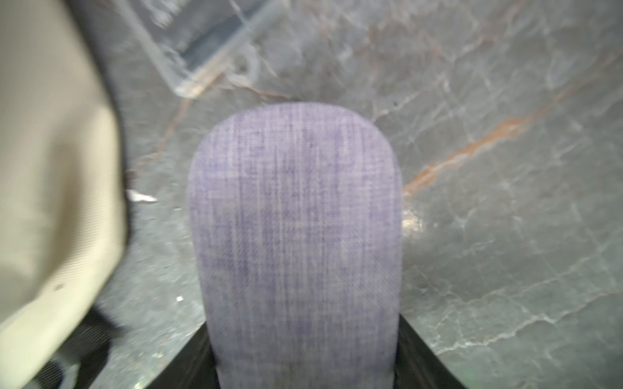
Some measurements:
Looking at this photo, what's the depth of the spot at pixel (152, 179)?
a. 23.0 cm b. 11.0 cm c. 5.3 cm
b
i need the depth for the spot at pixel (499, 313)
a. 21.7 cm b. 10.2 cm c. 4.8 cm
b
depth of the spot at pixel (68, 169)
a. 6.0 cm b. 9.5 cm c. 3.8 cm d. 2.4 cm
b
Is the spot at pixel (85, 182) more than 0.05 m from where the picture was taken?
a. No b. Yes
b
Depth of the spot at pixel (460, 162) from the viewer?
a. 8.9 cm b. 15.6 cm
a
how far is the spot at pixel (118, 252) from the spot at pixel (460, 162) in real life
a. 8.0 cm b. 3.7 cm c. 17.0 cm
c
